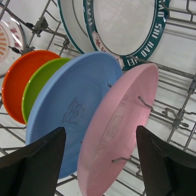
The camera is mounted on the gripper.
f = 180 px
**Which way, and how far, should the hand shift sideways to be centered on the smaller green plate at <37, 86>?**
Left by 0.103 m.

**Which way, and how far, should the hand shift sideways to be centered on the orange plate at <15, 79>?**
Left by 0.148 m.

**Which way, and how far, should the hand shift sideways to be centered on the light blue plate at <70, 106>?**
Left by 0.044 m.

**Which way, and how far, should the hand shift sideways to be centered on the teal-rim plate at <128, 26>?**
Right by 0.044 m.

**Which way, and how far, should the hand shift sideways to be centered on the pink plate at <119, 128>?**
Right by 0.024 m.

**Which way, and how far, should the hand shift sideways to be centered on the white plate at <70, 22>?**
Left by 0.045 m.

